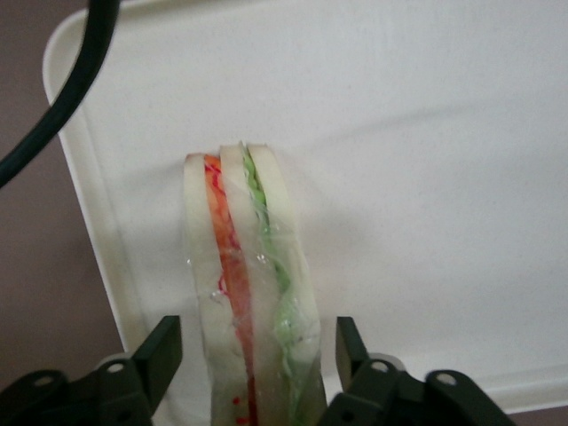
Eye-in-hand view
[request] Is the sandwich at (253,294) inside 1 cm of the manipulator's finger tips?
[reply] no
